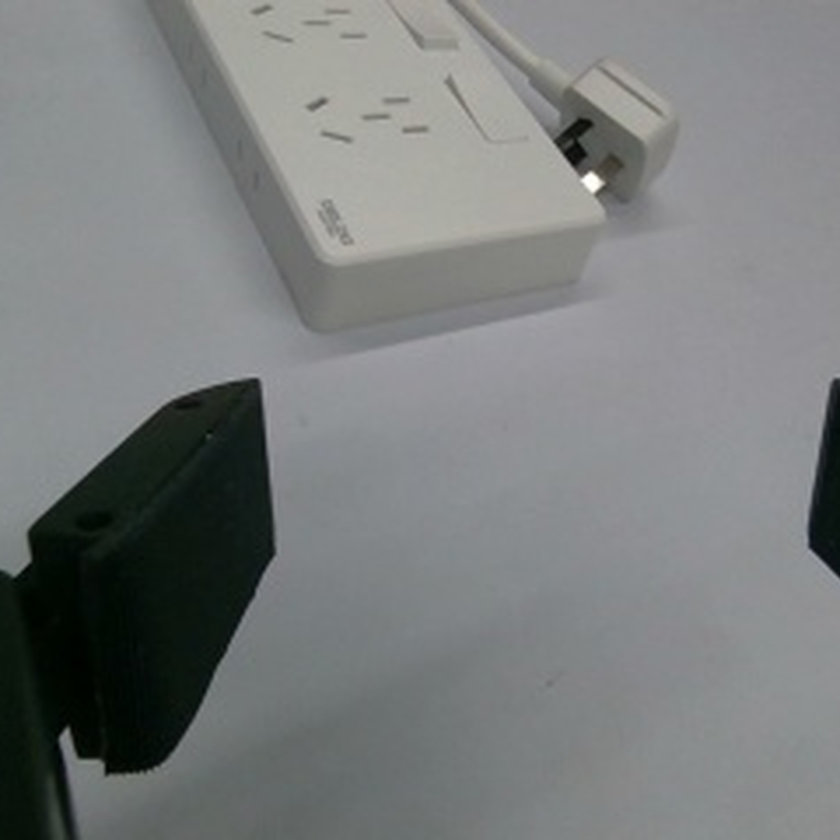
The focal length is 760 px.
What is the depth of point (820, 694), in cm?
17.6
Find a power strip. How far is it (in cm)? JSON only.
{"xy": [397, 145], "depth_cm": 20.4}
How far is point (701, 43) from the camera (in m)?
0.35
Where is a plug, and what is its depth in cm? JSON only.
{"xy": [617, 134], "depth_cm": 23.7}
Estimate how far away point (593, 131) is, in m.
0.24
